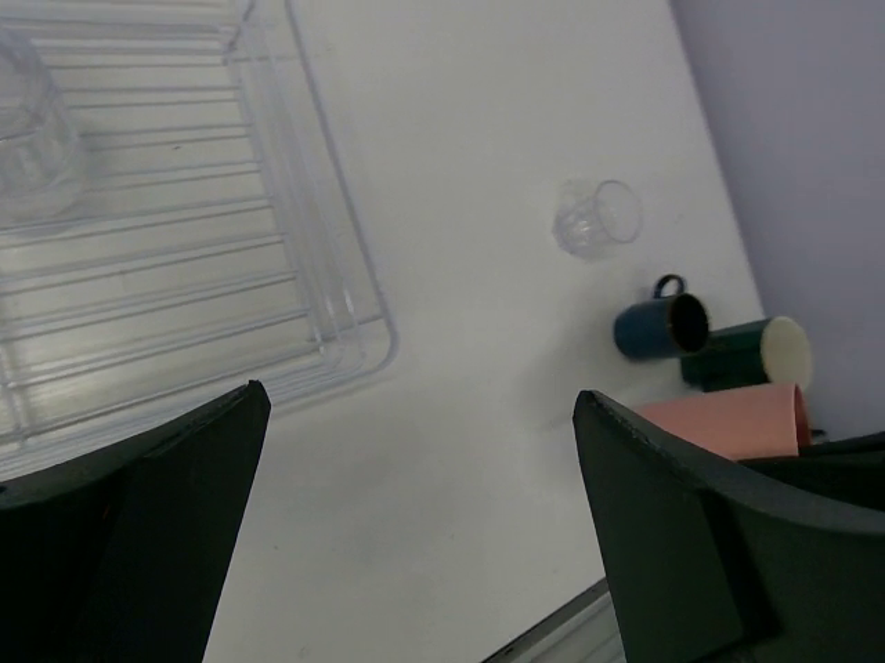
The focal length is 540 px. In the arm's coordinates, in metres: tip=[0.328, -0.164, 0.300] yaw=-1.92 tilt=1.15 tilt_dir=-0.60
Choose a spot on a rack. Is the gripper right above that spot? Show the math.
Rack: at (353, 276)
Going straight down, the gripper lands at: (247, 429)
Offset right in the picture: about 0.076 m
Offset up in the picture: about 0.129 m
Picture right, in the arm's axes = (cos(yaw), sin(yaw)) = (cos(-1.92), sin(-1.92)) = (-0.342, -0.940)
Picture up, in the arm's axes = (-sin(yaw), cos(yaw)) = (0.940, -0.342)
Move = offset right * picture right + offset up * picture up = 0.076 * (-0.342, -0.940) + 0.129 * (0.940, -0.342) = (0.095, -0.116) m
New position = tip + move = (0.328, -0.164) + (0.095, -0.116) = (0.423, -0.280) m
Length of the move = sqrt(0.095^2 + (-0.116)^2) = 0.150 m
Lined up (within 0.02 m)? 0.150 >= 0.02, so no
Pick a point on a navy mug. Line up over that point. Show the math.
Navy mug: at (661, 326)
Going straight down, the gripper lands at: (247, 429)
Offset right in the picture: about 0.367 m
Offset up in the picture: about 0.106 m
Picture right, in the arm's axes = (cos(yaw), sin(yaw)) = (cos(-1.92), sin(-1.92)) = (-0.342, -0.940)
Picture up, in the arm's axes = (-sin(yaw), cos(yaw)) = (0.940, -0.342)
Move = offset right * picture right + offset up * picture up = 0.367 * (-0.342, -0.940) + 0.106 * (0.940, -0.342) = (-0.026, -0.381) m
New position = tip + move = (0.328, -0.164) + (-0.026, -0.381) = (0.302, -0.545) m
Length of the move = sqrt((-0.026)^2 + (-0.381)^2) = 0.382 m
Lined up before the move (within 0.02 m)? 0.382 >= 0.02, so no
